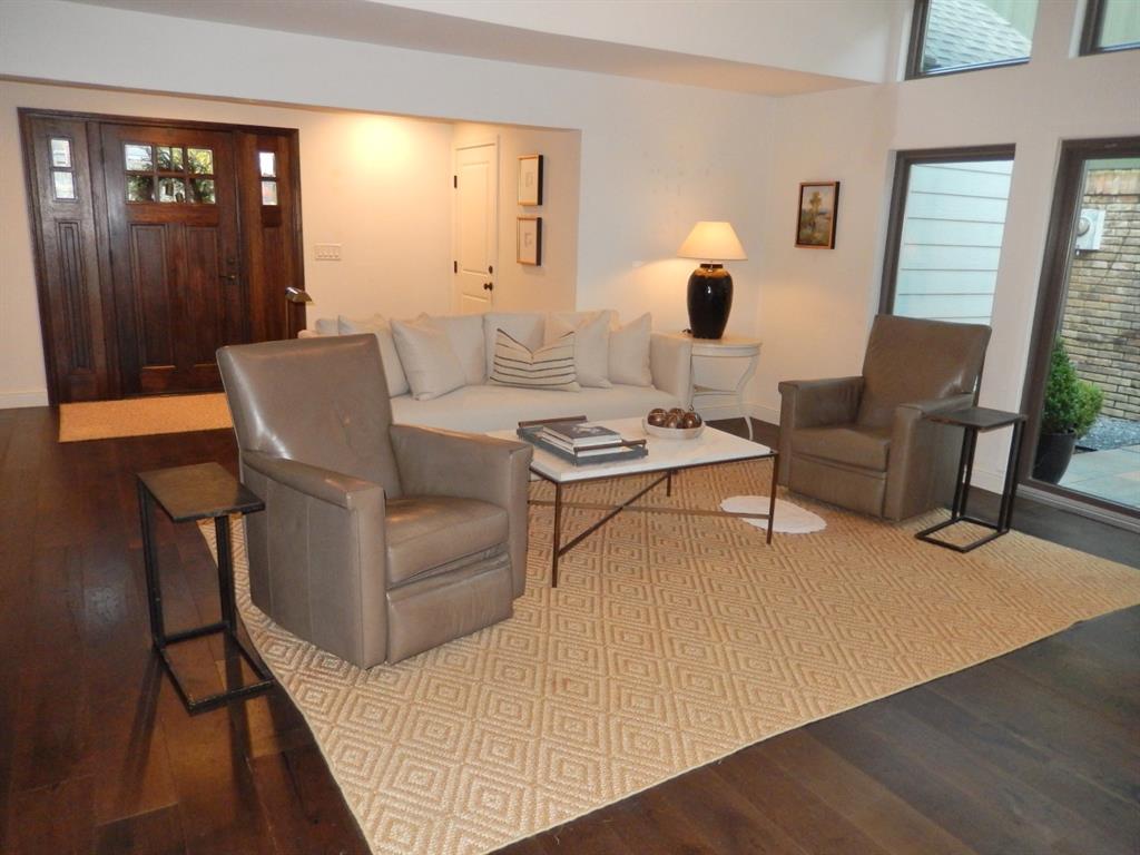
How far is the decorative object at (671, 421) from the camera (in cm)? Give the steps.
Edge pixels: (645, 424), (705, 424)
Physical size ~ 28.0 cm
Size in pixels = 705 - 645 = 60 px
Focal length ~ 820 px
Depth = focal length * physical size / size in pixels = 820 * 28.0 / 60 = 382.7 cm
